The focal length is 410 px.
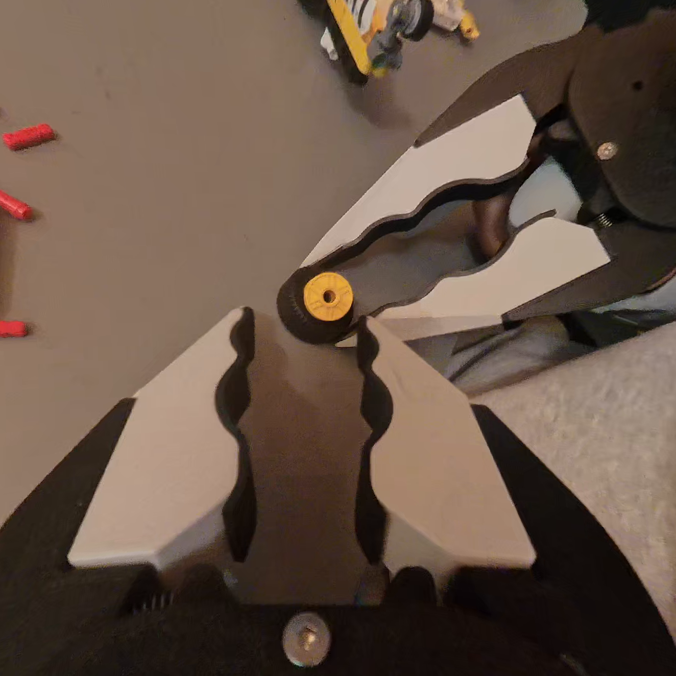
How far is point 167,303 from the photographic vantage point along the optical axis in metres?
0.144

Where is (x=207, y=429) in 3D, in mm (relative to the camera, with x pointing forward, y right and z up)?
(83, -28, -20)

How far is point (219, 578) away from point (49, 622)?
2.2cm

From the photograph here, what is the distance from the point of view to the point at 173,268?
5.92 inches

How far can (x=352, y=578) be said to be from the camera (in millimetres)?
144

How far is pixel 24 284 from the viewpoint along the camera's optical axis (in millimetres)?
123

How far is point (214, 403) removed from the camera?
9.0cm

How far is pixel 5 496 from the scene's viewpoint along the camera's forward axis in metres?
0.102

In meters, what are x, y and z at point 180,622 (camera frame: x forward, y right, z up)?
(0.048, -0.020, -0.036)

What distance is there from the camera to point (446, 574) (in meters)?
0.063

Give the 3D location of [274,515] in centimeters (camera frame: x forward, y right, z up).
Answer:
(13.8, -2.3, -6.2)

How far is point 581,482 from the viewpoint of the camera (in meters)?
0.177

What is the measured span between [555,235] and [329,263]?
83 millimetres

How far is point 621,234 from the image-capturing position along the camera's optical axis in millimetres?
152
